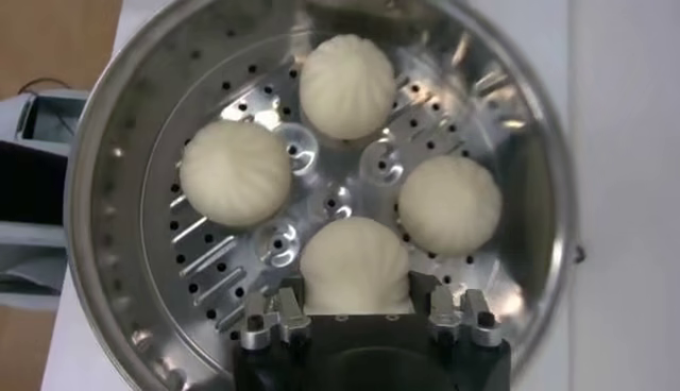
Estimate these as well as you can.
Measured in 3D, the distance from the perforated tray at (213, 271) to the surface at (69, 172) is 0.109 m.
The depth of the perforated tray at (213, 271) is 0.257 m.
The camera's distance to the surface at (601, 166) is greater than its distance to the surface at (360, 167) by 0.155 m.
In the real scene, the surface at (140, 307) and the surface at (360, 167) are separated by 0.177 m, point to point.
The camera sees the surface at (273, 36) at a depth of 0.278 m.
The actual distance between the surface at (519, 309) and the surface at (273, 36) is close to 0.267 m.
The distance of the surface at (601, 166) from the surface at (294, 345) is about 0.455 m.
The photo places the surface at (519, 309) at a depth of 0.220 m.
